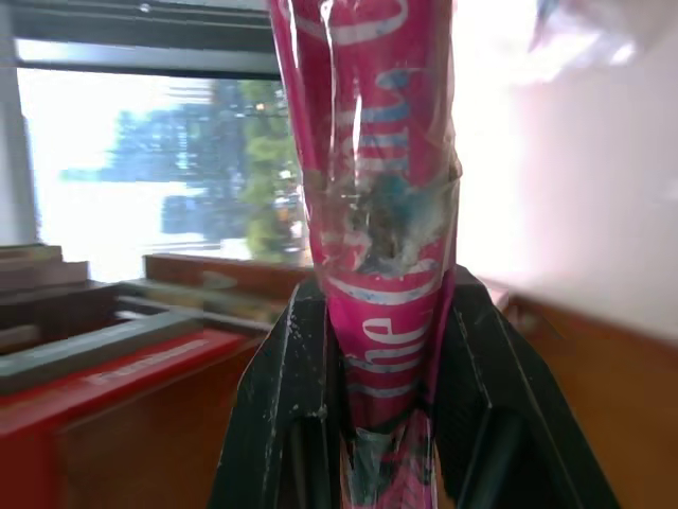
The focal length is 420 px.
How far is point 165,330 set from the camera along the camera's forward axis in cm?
26.8

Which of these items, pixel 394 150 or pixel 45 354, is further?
pixel 45 354

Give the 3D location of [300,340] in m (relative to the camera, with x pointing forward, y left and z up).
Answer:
(0.065, 0.006, -0.013)

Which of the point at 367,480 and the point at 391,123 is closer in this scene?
the point at 391,123

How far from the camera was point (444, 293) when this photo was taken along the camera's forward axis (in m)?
0.069

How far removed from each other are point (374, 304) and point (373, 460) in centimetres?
3.5

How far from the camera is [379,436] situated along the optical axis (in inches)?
2.93

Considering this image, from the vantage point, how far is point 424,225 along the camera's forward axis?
0.195 feet

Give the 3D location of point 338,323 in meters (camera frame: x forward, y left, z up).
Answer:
(0.067, 0.000, -0.011)

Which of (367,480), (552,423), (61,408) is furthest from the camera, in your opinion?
(61,408)

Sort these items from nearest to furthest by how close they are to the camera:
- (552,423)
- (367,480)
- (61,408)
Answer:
1. (552,423)
2. (367,480)
3. (61,408)

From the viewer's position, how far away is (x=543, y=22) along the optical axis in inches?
13.81

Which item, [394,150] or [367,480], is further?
[367,480]

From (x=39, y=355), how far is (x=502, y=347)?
0.787 feet

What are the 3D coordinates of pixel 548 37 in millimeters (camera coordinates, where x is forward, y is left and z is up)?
(357, -181, 189)

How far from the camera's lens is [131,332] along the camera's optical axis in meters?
0.254

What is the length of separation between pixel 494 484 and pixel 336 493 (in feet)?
0.076

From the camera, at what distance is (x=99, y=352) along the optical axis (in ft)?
0.757

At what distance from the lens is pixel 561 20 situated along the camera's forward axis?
338 millimetres

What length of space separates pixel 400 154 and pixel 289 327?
0.106 ft

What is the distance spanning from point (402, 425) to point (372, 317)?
0.95 inches

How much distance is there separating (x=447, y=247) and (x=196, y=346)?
23.1 cm

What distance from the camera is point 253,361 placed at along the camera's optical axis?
0.064 meters
